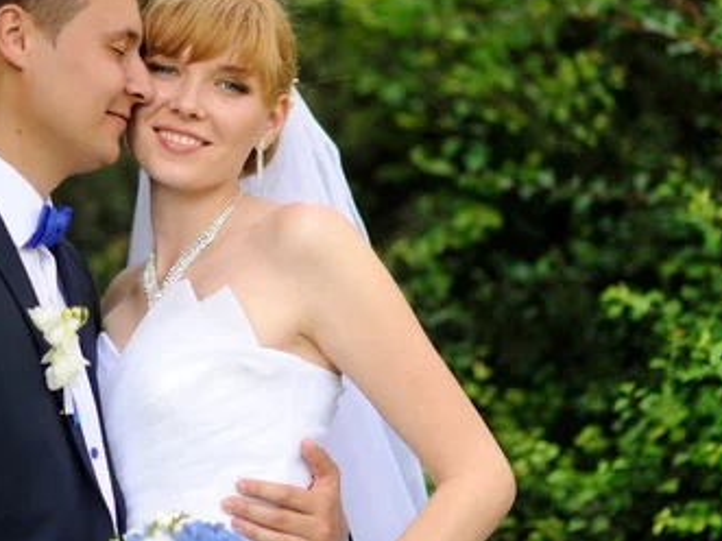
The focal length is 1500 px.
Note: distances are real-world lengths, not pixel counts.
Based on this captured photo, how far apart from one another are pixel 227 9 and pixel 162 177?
0.38 meters

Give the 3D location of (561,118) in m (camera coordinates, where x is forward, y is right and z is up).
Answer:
(5.28, 0.70, 0.53)

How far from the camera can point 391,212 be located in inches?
271

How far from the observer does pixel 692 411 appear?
4316 millimetres

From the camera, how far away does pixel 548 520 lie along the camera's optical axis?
4.38 metres

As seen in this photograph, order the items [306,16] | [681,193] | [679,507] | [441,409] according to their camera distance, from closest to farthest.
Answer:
1. [441,409]
2. [679,507]
3. [681,193]
4. [306,16]

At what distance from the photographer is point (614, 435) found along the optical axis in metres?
5.12

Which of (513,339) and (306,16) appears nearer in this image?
(513,339)

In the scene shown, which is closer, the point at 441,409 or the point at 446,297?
the point at 441,409

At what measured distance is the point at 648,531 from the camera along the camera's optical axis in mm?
4451

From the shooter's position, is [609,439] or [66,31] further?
[609,439]

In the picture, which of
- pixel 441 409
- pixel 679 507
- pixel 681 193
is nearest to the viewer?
pixel 441 409

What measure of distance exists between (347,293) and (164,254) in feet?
1.84

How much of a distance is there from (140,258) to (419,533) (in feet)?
3.60

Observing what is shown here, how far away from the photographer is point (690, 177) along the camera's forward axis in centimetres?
523

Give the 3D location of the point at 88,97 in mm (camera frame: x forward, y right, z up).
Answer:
(2909, -534, 340)

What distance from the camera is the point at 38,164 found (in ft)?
9.43

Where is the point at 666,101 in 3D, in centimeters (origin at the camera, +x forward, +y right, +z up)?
(564, 114, 63)

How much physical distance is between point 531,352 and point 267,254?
2460 millimetres

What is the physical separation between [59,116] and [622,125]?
10.4ft

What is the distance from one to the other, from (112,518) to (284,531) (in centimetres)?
35

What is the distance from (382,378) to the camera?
2843 mm

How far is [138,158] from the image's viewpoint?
10.5ft
